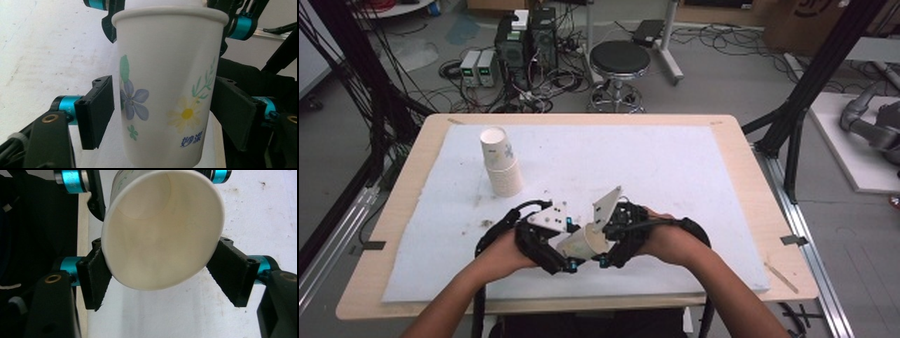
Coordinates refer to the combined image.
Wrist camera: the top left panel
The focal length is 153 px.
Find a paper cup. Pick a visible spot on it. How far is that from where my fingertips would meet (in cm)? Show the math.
Where the fingertips would meet: pixel (161, 94), depth ≈ 11.4 cm
Paper cup: pixel (165, 87), depth ≈ 6.8 cm
Ahead = object depth - fingertip depth = 6.8 - 11.4 = -4.6 cm
Right of the fingertips ≈ -0.2 cm
Down from the fingertips ≈ -0.6 cm
Distance = √(ahead² + right² + down²) = √((-4.6)² + (-0.2)² + (-0.6)²) = 4.6 cm
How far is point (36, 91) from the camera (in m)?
0.191
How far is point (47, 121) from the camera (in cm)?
6.0
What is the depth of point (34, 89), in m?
0.193
